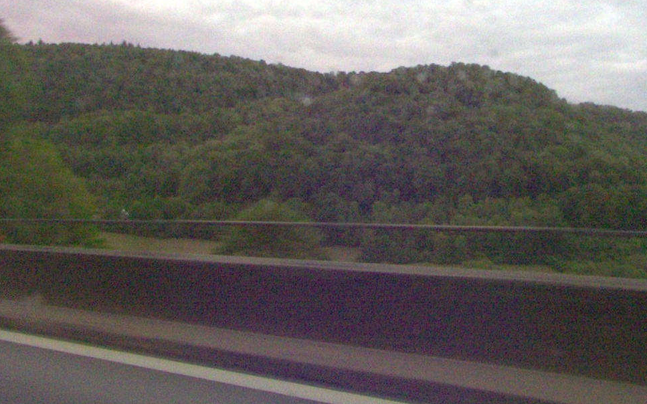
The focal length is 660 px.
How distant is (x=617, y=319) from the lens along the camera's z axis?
4.83 meters

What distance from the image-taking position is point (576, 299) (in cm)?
503

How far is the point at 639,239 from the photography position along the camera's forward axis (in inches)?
195

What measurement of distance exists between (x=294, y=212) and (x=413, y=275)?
65604 millimetres

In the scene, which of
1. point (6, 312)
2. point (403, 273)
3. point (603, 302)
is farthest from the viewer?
point (6, 312)

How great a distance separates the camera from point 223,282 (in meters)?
7.13

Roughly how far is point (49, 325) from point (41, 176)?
67.3 meters

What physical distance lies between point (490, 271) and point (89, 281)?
5.15m

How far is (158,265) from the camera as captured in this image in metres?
7.74

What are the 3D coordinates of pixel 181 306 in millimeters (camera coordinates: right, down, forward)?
(-1585, 1127, 7515)

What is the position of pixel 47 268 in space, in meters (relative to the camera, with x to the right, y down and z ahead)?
(-3.63, 0.85, 8.95)

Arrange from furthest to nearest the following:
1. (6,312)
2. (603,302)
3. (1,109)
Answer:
(1,109), (6,312), (603,302)

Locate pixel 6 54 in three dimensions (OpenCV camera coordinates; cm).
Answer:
(-2441, -1095, 5242)

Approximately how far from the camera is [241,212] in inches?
2762

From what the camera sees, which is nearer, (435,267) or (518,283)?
(518,283)

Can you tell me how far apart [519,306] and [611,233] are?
35.7 inches

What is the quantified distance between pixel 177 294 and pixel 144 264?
66 centimetres

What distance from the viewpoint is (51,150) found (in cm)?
6936

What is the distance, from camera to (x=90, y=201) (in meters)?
76.1

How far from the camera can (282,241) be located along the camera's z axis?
69.1 m

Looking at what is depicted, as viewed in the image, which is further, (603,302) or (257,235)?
(257,235)

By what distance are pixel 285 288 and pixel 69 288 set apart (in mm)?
3524
